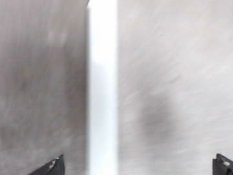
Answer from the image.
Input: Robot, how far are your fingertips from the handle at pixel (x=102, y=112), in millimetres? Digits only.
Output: 85
